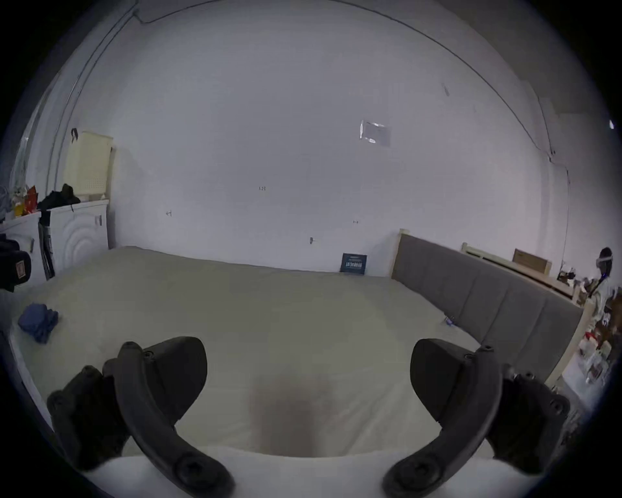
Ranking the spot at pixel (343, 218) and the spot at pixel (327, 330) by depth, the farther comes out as the spot at pixel (343, 218).
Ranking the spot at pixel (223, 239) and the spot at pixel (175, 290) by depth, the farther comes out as the spot at pixel (223, 239).
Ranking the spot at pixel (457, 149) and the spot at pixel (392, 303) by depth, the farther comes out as the spot at pixel (457, 149).
